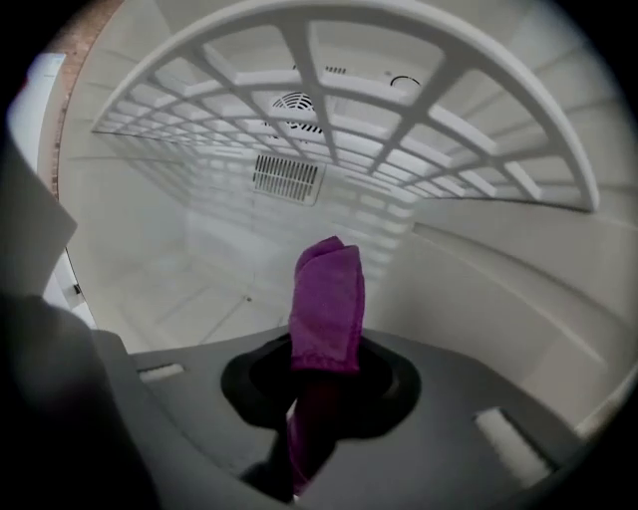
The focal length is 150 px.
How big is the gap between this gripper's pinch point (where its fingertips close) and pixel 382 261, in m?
0.123

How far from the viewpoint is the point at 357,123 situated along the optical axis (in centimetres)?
6.0

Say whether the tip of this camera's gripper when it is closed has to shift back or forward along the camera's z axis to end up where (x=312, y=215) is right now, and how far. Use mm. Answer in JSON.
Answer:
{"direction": "forward", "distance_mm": 81}

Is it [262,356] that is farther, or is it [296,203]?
[296,203]

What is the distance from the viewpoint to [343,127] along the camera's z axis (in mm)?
61

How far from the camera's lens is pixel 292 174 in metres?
0.177

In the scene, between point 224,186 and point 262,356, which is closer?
point 262,356

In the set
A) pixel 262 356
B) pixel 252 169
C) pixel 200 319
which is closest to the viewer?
pixel 262 356

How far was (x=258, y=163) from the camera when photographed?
0.178 meters

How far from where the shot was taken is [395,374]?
5.2cm

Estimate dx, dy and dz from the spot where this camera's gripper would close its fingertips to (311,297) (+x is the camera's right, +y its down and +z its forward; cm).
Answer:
(0.1, -2.6, -1.9)

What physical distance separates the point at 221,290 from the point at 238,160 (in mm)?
191

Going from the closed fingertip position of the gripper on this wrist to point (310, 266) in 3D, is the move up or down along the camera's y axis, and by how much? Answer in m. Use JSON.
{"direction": "up", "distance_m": 0.043}

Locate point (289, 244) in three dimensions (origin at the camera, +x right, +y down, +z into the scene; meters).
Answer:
(-0.045, -0.010, 0.203)

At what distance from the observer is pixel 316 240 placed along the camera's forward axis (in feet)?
0.640

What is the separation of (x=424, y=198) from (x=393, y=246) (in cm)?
6.7

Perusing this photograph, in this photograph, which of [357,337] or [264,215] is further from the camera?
[264,215]

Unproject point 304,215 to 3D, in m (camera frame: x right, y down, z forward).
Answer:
(-0.023, -0.047, 0.189)

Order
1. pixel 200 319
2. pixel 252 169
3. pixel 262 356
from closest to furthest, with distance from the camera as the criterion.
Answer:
pixel 262 356 → pixel 200 319 → pixel 252 169

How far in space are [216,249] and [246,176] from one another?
0.432 feet

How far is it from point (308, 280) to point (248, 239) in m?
0.160

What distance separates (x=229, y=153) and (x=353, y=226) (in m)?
0.209

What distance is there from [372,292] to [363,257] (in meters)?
0.052

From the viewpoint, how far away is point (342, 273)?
0.094 metres

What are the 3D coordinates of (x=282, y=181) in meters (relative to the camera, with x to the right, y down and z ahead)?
(-0.051, -0.091, 0.181)

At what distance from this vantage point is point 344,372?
0.067 meters

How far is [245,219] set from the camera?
0.670 ft
